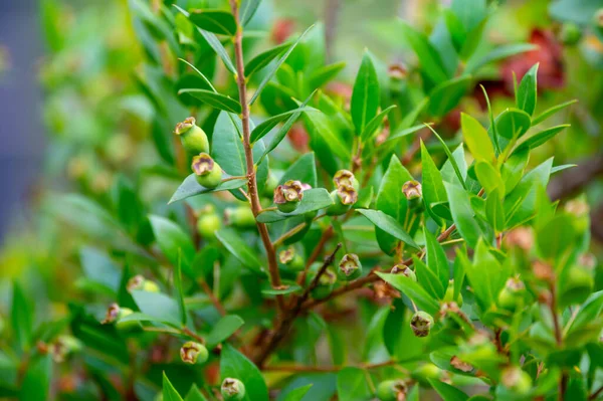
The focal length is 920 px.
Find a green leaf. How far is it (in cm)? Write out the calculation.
Position in the image: (392, 201)
Edges: (386, 252), (397, 157)
Apparent size = √((397 − 386)² + (252 − 157)²) = 96 px
Actual size ≈ 2.4 cm
Depth = focal length × actual size / apparent size = 920 × 2.4 / 96 = 23.0 cm
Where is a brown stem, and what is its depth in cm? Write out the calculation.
Position in the image: (292, 314)
Edges: (257, 365), (340, 243)
Apparent size = √((340 − 257)² + (365 − 243)²) = 148 px
Actual size ≈ 4.1 cm
Depth = focal length × actual size / apparent size = 920 × 4.1 / 148 = 25.5 cm
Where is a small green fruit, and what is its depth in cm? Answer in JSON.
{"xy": [192, 137], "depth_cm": 21.9}
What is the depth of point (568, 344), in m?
0.19
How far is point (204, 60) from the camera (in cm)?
27.3
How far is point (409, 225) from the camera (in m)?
0.24
